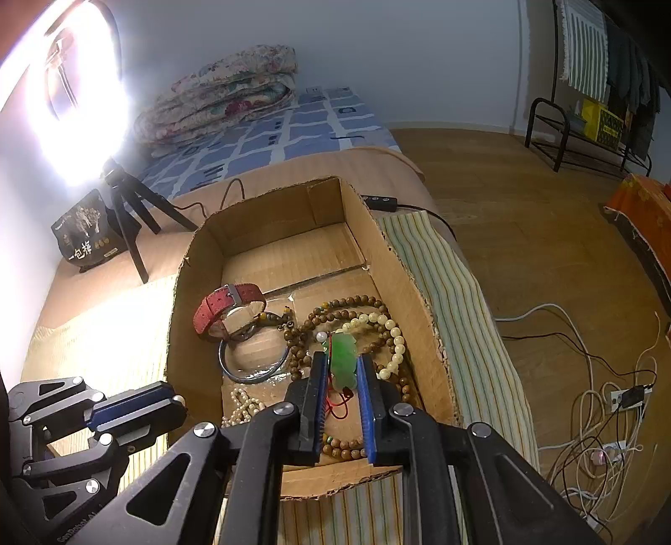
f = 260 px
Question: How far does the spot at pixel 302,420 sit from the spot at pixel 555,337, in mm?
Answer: roughly 687 mm

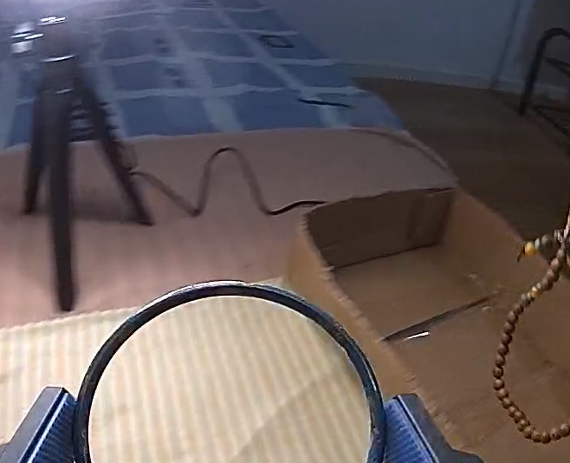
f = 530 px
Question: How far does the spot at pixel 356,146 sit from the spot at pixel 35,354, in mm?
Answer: roughly 442 mm

